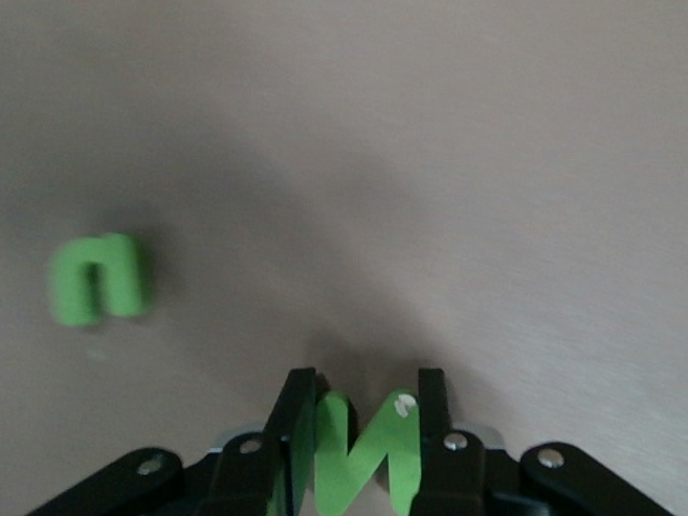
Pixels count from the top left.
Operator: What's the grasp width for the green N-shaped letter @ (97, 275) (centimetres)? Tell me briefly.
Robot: A grasp on the green N-shaped letter @ (97, 275) requires a jaw opening of about 2.8 cm.
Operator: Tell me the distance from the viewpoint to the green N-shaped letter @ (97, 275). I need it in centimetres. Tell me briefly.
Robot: The camera is separated from the green N-shaped letter @ (97, 275) by 16.2 cm.
